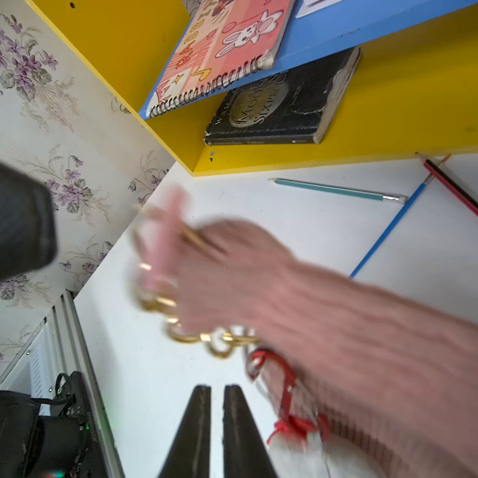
Input: If a perception system reported the black book's side relative to the gripper in the camera view with left and right swapped by a bug, which side would it report, right or left?
Output: Left
Input: To extend this photo's scene beyond the black book, continuing away from the gripper, should I add canvas on the right or left edge?
Output: Right
